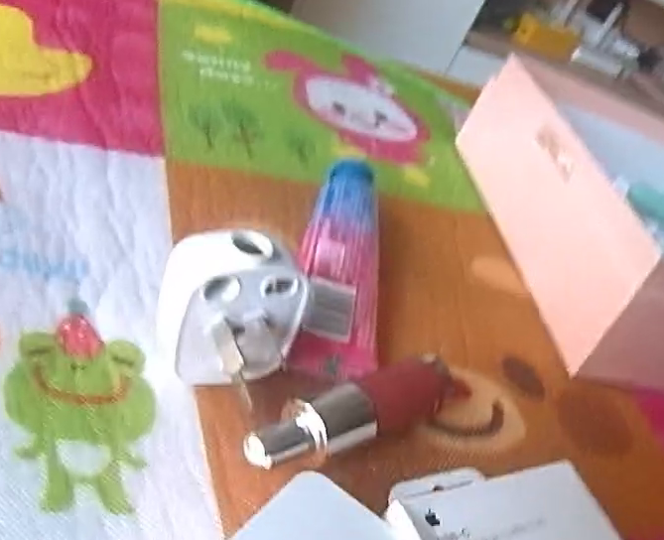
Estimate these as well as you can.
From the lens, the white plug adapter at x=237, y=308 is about 214 mm away.
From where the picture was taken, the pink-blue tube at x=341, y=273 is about 280 mm away.
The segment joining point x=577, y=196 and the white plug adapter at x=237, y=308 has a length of 184 mm.
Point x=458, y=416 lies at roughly 259 mm from the camera.
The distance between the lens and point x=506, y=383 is 287 mm.
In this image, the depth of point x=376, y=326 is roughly 270 mm.
